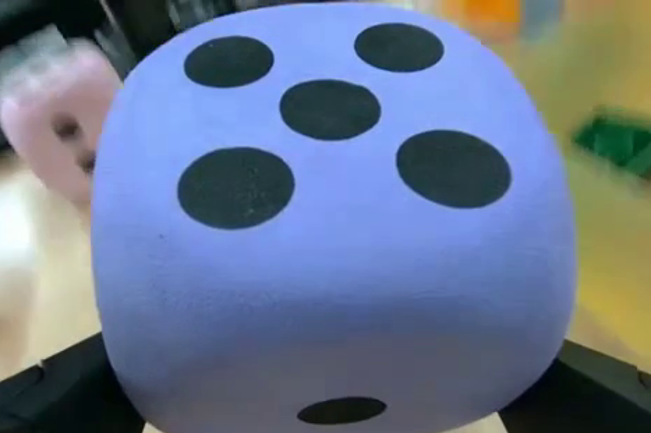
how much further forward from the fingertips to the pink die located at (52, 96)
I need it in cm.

approx. 20.4 centimeters

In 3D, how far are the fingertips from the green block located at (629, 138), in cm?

approx. 16.5 centimeters

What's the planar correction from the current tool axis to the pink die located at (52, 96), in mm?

156 millimeters left / 48 millimeters up

